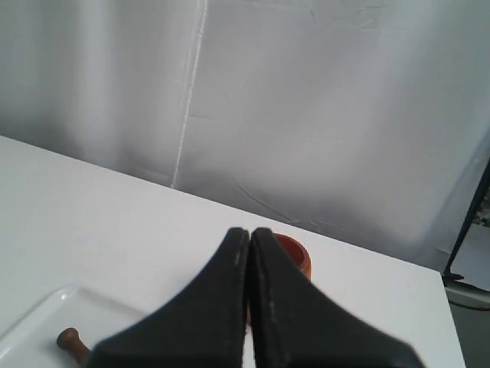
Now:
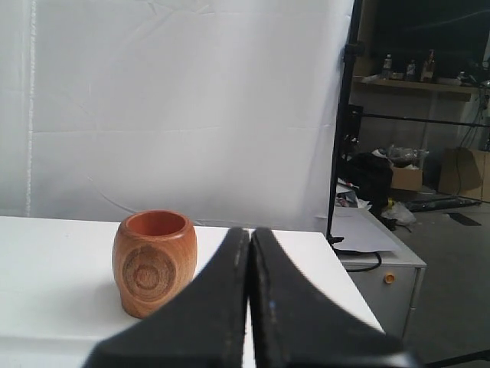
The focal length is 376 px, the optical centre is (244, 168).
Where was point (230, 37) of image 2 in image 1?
[389, 54]
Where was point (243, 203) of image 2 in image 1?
[362, 217]
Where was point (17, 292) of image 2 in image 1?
[160, 269]
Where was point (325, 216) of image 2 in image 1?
[447, 251]
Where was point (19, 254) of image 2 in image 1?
[164, 229]
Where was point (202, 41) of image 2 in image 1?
[357, 54]
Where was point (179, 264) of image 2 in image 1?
hidden
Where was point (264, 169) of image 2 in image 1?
[392, 191]
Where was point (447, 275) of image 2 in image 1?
out of view
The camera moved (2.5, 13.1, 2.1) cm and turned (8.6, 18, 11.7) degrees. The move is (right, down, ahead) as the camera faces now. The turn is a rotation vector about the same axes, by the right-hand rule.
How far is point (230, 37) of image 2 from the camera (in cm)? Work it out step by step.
Match in image 1: (389, 54)
Lens distortion: small
Without the rotation = (389, 54) rotated by (-8.6, -18, -11.7) degrees = (244, 105)
Parallax in y = 105 - 37 = 68 px
Pixels from centre = 105 - 168 = -63 px
Depth = (focal length * move down - pixels from centre * move ahead) / parallax = (376 * 13.1 - (-63) * 2.1) / 68 = (4925.6 - (-132.3)) / 68 = 5057.9 / 68 = 74.4 cm
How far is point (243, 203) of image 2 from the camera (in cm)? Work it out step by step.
Match in image 1: (362, 217)
Lens distortion: small
Without the rotation = (362, 217) rotated by (-8.6, -18, -11.7) degrees = (255, 259)
Parallax in y = 259 - 203 = 56 px
Pixels from centre = 259 - 168 = 91 px
Depth = (focal length * move down - pixels from centre * move ahead) / parallax = (376 * 13.1 - 91 * 2.1) / 56 = (4925.6 - 191.1) / 56 = 4734.5 / 56 = 84.5 cm
